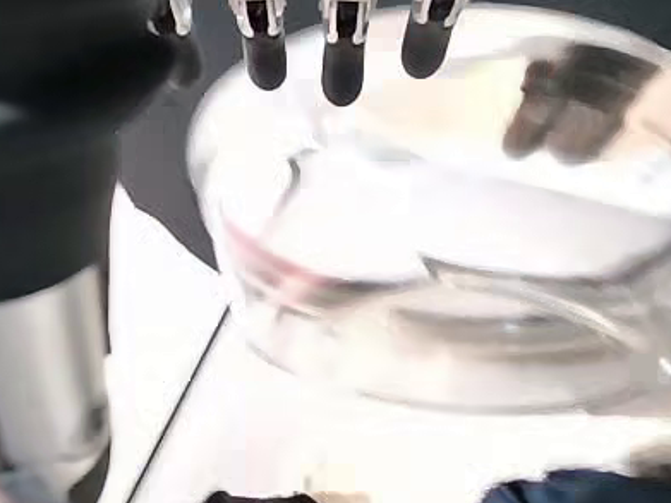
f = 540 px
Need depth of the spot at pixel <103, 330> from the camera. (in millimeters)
I'd estimate 75 millimetres.
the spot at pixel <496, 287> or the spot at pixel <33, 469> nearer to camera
Closer: the spot at pixel <33, 469>
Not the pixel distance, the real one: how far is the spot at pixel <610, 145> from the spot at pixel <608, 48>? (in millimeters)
Looks like 41 millimetres.
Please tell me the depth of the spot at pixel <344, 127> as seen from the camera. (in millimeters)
Looks like 230 millimetres.
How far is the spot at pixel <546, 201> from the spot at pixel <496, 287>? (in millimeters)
About 42 millimetres, straight-line.
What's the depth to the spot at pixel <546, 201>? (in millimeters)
It's about 241 millimetres away.
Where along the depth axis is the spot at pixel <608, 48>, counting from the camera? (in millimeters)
Looks like 207 millimetres.
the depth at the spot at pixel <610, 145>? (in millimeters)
Maybe 231 millimetres.
